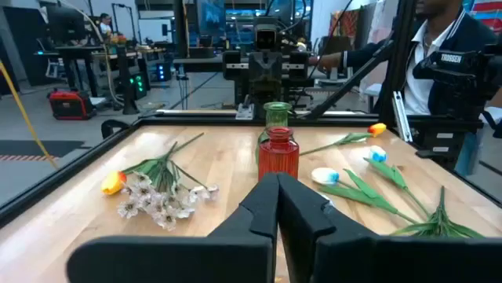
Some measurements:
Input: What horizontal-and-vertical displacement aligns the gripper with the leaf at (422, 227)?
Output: 20.5 cm right, then 15.3 cm down
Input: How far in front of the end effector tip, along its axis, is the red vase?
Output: 19.7 cm
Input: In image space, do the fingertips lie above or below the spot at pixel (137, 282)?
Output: above
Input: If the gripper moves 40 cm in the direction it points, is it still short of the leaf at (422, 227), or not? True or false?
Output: false
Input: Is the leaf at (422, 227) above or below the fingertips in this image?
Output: below
